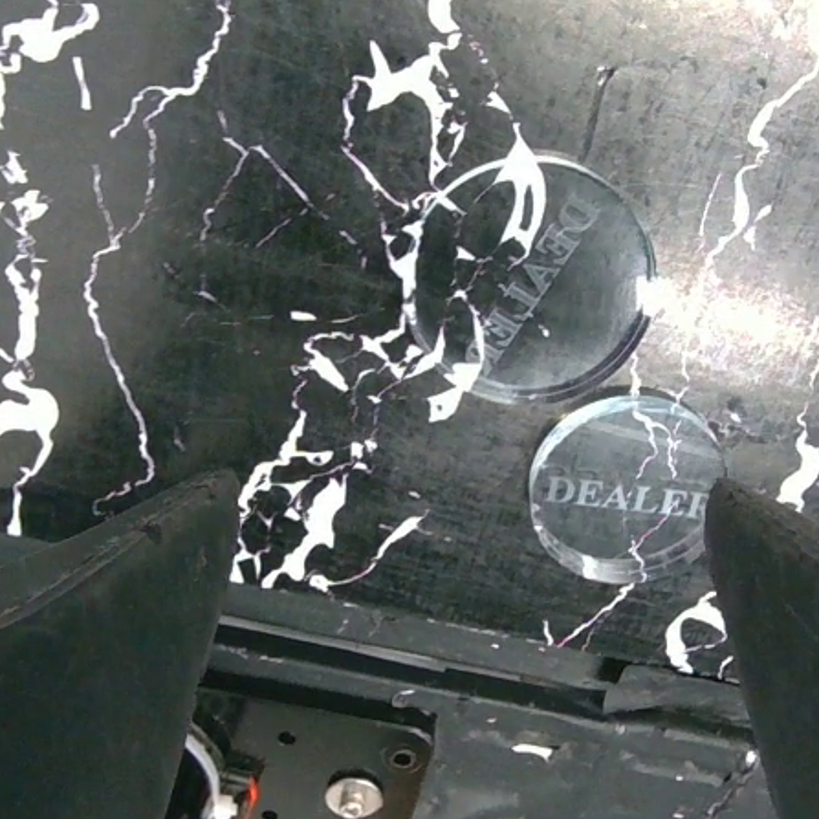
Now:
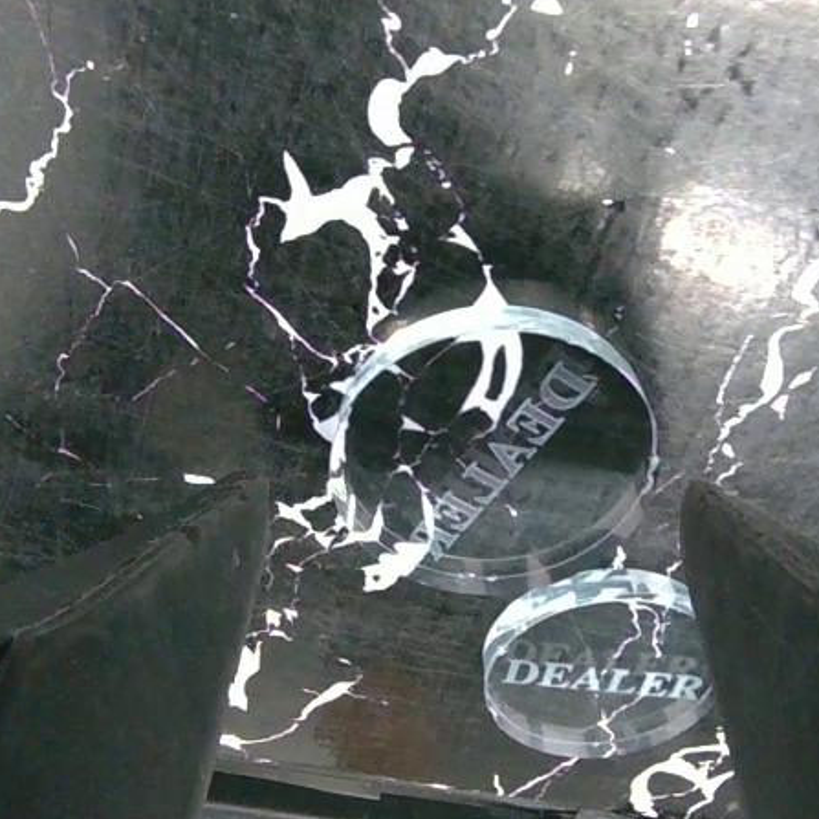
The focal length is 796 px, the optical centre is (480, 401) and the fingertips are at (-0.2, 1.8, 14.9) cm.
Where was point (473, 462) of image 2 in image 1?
[512, 283]
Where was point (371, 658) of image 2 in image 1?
[436, 491]
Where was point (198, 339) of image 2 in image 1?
[307, 192]
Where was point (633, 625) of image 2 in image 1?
[650, 444]
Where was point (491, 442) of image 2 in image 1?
[526, 264]
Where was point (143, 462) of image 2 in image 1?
[262, 302]
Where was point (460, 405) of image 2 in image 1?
[501, 236]
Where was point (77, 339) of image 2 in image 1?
[220, 196]
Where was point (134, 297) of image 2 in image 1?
[263, 159]
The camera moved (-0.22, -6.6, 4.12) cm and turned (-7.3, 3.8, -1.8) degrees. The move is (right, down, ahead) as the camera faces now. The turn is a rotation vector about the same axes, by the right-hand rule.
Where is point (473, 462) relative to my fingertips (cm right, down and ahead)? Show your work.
In image 1: (512, 283)
Lens distortion: small
Corrected for the turn = (512, 283) rotated by (7.3, -3.8, 1.8) degrees = (465, 177)
Disparity in y = 177 − 462 = -285 px
Pixels from centre = 177 − 401 = -224 px
Depth = (focal length × move down − pixels from centre × move ahead) ÷ disparity = (796 × (-6.6) − (-224) × 4.12) ÷ (-285) = (-5253.6 − (-922.88)) ÷ (-285) = -4330.72 ÷ (-285) = 15.2 cm
Right of the camera = (x − centre x) × depth ÷ focal length = (473 − 480) × 15.2 ÷ 796 = -0.1 cm
Down from the camera = (y − centre y) × depth ÷ focal length = (462 − 401) × 15.2 ÷ 796 = 1.2 cm
Offset = (right, down, depth) − fingertips = (-0.1, 1.2, 15.2) − (-0.2, 1.8, 14.9) = (0.1, -0.6, 0.3) cm
If I closed now, would that point be between the fingertips? maybe
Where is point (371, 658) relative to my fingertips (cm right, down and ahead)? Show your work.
In image 1: (436, 491)
Lens distortion: small
Corrected for the turn = (436, 491) rotated by (7.3, -3.8, 1.8) degrees = (382, 387)
Disparity in y = 387 − 658 = -271 px
Pixels from centre = 387 − 401 = -14 px
Depth = (focal length × move down − pixels from centre × move ahead) ÷ disparity = (796 × (-6.6) − (-14) × 4.12) ÷ (-271) = (-5253.6 − (-57.68)) ÷ (-271) = -5195.92 ÷ (-271) = 19.2 cm
Right of the camera = (x − centre x) × depth ÷ focal length = (371 − 480) × 19.2 ÷ 796 = -2.6 cm
Down from the camera = (y − centre y) × depth ÷ focal length = (658 − 401) × 19.2 ÷ 796 = 6.2 cm
Offset = (right, down, depth) − fingertips = (-2.6, 6.2, 19.2) − (-0.2, 1.8, 14.9) = (-2.4, 4.4, 4.3) cm
If I closed now, would that point be between the fingertips? no
